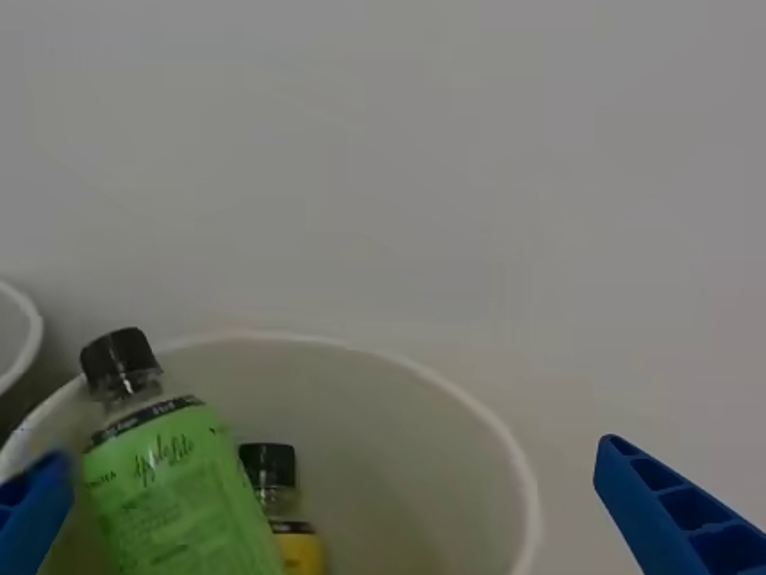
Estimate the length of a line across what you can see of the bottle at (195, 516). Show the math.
Physical size ≈ 5.8 cm
Edges: (112, 553), (252, 491)
Size in the image = sqrt((252 - 112)^2 + (553 - 491)^2) = 153 px
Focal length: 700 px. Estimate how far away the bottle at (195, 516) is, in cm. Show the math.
Distance from the camera = focal length * physical size / size in the image = 700 * 5.8 / 153 = 26.5 cm
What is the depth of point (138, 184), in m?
0.361
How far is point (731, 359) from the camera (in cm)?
31.8
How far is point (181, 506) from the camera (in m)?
0.265
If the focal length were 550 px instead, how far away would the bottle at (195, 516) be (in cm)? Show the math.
Distance from the camera = focal length * physical size / size in the image = 550 * 5.8 / 153 = 20.8 cm
